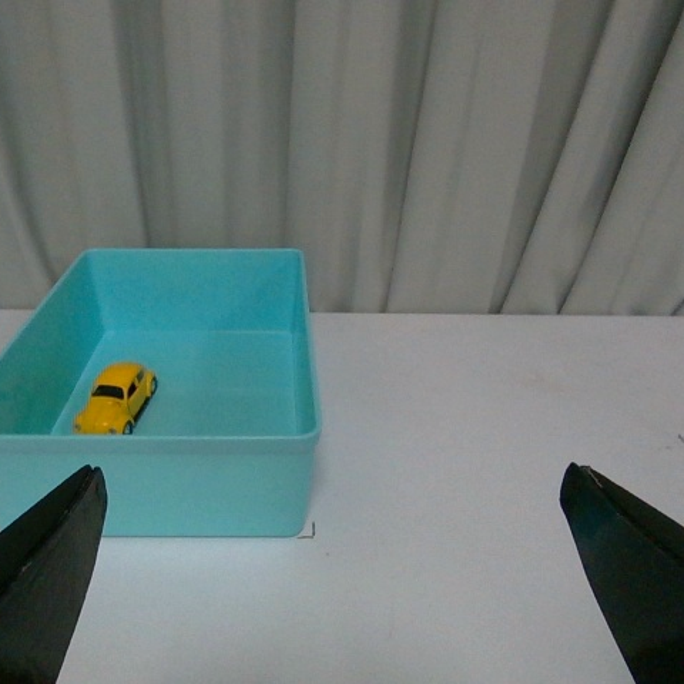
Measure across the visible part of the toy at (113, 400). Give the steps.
True size ≈ 4.5 cm
Edges: (92, 390), (139, 414)
Size in the image = sqrt((139 - 92)^2 + (414 - 390)^2) = 53 px
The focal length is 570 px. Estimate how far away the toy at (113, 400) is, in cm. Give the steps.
Distance = focal length * true size / size in the image = 570 * 4.5 / 53 = 48.4 cm
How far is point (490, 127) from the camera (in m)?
0.567
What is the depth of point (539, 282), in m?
0.662
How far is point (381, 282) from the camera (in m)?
0.662
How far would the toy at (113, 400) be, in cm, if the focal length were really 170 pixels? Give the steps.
Distance = focal length * true size / size in the image = 170 * 4.5 / 53 = 14.4 cm
